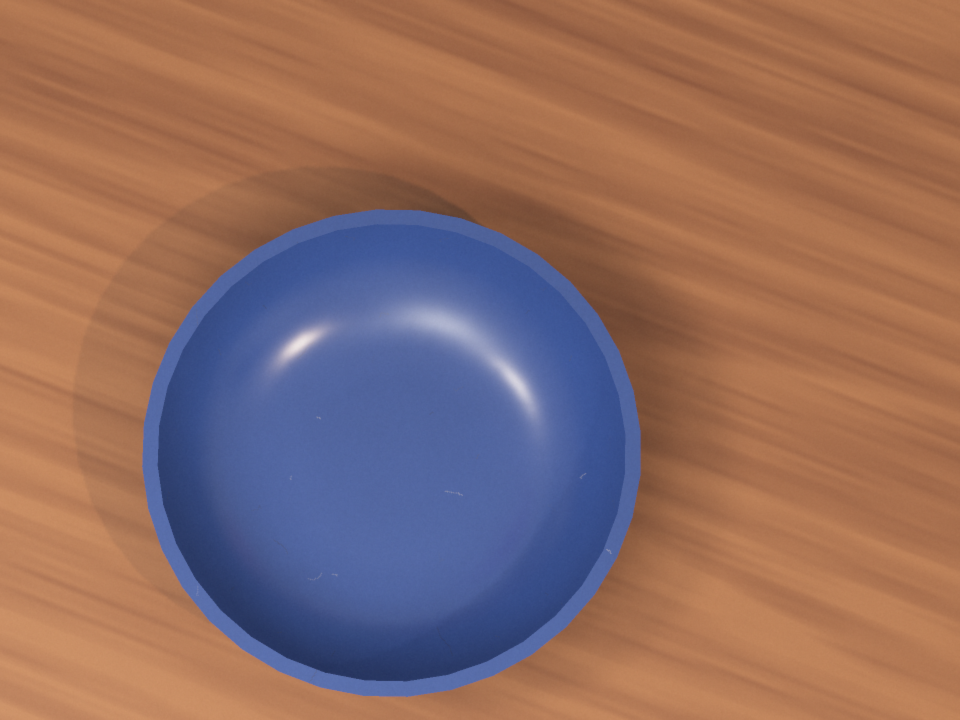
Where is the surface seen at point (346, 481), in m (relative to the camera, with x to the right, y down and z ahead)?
(-0.027, 0.024, 0.818)

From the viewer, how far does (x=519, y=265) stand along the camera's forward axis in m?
0.809

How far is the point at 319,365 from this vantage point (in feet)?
2.700

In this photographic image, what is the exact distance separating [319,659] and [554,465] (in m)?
0.062

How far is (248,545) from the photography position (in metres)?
0.812

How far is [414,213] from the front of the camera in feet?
2.658

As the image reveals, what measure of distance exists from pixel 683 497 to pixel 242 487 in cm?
8.8

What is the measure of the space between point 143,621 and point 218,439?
0.128ft

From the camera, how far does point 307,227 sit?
0.810 metres

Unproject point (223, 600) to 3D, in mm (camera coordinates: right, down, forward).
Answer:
(-50, 47, 797)

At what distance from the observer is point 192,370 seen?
809 millimetres

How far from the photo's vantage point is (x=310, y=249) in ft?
2.664

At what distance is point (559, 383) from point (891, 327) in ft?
0.228

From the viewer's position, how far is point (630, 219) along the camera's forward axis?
32.86 inches

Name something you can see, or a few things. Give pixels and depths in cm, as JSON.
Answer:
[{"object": "bowl", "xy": [391, 453], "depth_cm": 81.9}]
